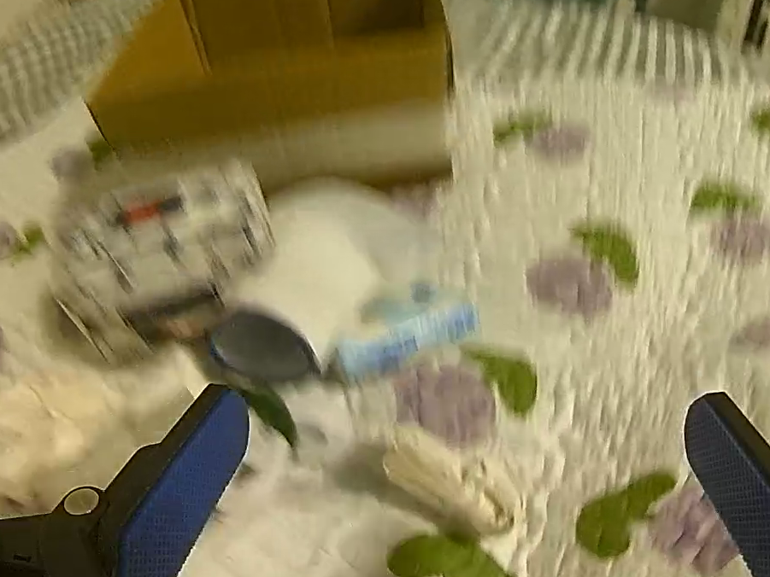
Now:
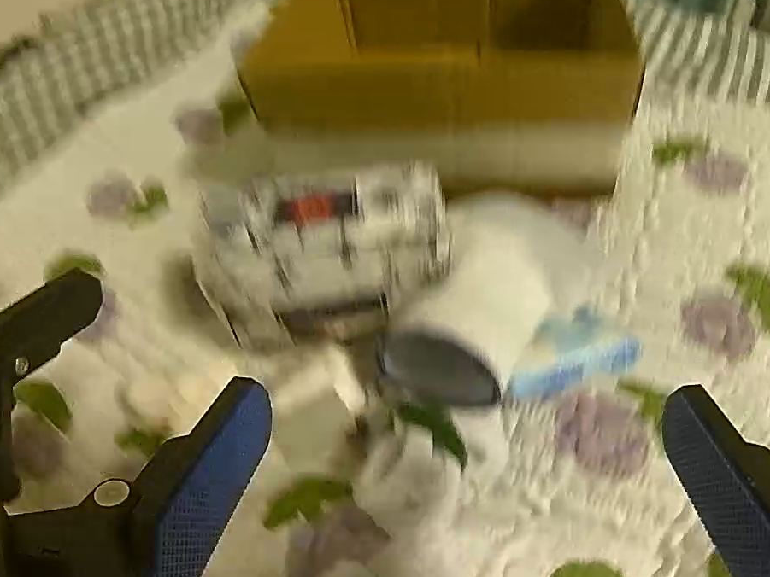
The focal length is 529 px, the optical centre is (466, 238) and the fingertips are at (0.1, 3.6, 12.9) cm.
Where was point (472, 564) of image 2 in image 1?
[309, 542]
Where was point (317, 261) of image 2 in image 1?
[149, 259]
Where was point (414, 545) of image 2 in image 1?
[247, 527]
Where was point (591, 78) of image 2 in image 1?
[403, 62]
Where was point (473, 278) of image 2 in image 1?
[292, 260]
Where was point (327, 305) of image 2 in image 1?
[164, 301]
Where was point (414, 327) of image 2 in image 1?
[236, 311]
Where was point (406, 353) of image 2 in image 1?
[233, 339]
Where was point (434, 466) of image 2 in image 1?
[264, 446]
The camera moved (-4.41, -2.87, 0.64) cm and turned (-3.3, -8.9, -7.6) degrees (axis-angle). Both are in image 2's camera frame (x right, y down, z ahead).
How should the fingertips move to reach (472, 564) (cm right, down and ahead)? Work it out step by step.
Same point in image 1: (309, 542)
Lens distortion: too large to triangulate
Depth ≈ 16.5 cm
Right of the camera ≈ 0.2 cm
Down from the camera ≈ 11.8 cm
From the fingertips = (right, down, depth) - fingertips = (0.2, 11.8, 16.5) - (0.1, 3.6, 12.9) = (0.1, 8.2, 3.6) cm
Between the fingers? no
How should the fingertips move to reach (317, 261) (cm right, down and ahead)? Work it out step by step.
Same point in image 1: (149, 259)
Lens distortion: noticeable, but triangulation still works here
With the camera's turn undone = (149, 259) rotated by (3.3, 8.9, 7.6) degrees = (253, 194)
Shift in y = 194 - 261 = -67 px
Pixels from centre = 194 - 238 = -44 px
Depth = (focal length × move down - pixels from centre × move ahead) / shift = (529 × (-2.87) - (-44) × 0.64) / (-67) = (-1518.23 - (-28.16)) / (-67) = -1490.07 / (-67) = 22.2 cm
Right of the camera ≈ -6.4 cm
Down from the camera ≈ 1.0 cm
From the fingertips = (right, down, depth) - fingertips = (-6.4, 1.0, 22.2) - (0.1, 3.6, 12.9) = (-6.5, -2.6, 9.3) cm
Between the fingers? no
